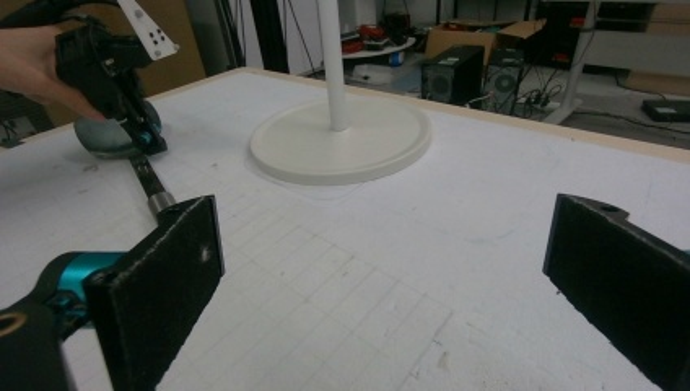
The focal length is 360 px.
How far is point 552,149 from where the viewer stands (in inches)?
13.69

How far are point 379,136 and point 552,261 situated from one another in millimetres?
299

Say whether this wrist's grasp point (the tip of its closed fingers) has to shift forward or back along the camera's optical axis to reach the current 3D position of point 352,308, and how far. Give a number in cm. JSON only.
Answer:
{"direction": "forward", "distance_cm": 10.3}

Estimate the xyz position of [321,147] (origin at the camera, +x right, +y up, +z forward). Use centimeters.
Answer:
(-2.5, 5.0, 37.4)

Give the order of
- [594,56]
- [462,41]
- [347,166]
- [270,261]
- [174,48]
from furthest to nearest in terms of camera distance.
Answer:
[462,41]
[594,56]
[174,48]
[347,166]
[270,261]

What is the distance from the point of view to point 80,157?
0.438 metres

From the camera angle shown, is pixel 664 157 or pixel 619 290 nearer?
pixel 619 290

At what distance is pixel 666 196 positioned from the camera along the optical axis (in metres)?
0.273

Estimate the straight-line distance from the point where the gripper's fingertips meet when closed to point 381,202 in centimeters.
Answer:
19.0

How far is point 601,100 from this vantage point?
1971 mm

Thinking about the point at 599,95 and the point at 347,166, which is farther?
the point at 599,95

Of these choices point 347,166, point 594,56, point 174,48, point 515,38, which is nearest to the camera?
point 347,166

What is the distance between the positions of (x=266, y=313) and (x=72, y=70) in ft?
0.984

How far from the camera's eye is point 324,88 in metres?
0.570

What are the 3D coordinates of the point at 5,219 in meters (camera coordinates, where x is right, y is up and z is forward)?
(-0.323, -0.023, 0.334)

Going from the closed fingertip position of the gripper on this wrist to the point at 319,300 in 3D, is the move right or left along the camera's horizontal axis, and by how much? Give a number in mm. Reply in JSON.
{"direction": "left", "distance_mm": 25}

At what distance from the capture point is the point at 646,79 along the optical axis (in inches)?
79.08

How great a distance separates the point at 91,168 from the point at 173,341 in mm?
434

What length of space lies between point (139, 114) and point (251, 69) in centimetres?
37.6

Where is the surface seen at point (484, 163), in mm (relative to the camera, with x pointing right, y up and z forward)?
(133, 30, 338)

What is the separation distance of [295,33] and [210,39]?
543mm

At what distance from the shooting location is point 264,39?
1.425 meters

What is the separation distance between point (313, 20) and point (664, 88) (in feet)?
7.079

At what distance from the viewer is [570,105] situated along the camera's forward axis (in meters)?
1.748

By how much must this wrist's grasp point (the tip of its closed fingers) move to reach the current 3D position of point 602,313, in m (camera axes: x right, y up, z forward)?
(0.049, -0.020, -0.034)

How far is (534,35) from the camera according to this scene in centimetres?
229.7

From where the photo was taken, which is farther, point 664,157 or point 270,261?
point 664,157
